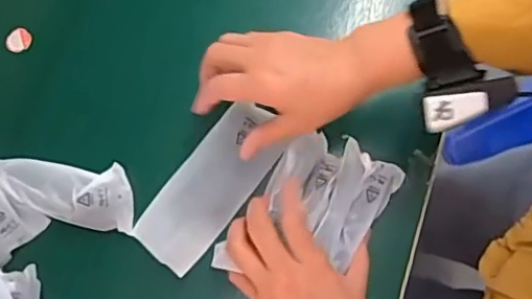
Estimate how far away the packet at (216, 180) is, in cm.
51.2
